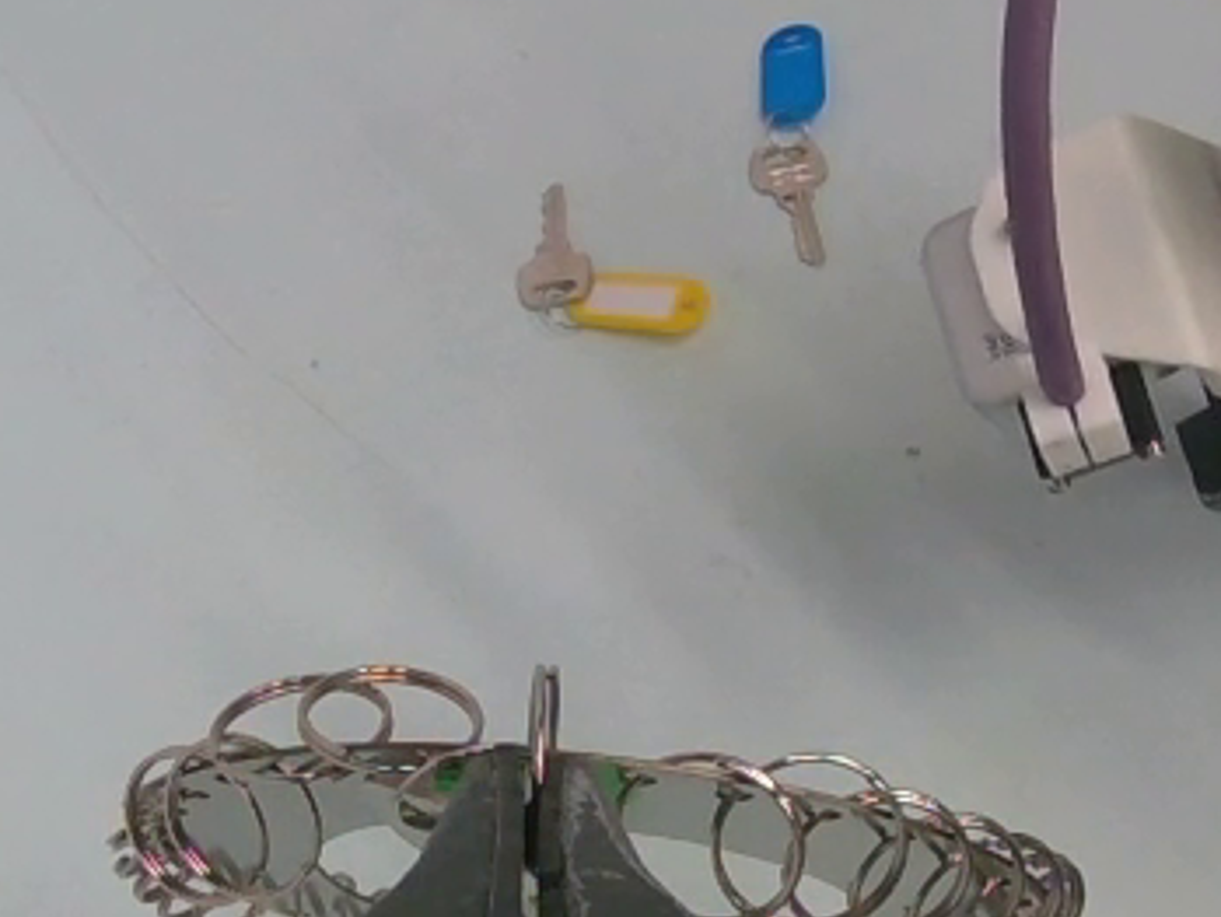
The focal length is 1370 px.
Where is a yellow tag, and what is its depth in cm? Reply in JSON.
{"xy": [641, 302], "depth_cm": 44.6}
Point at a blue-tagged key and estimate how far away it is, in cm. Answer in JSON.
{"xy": [795, 89], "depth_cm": 47.5}
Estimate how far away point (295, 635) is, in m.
0.415
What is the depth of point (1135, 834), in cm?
36.4
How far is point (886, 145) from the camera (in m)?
0.470
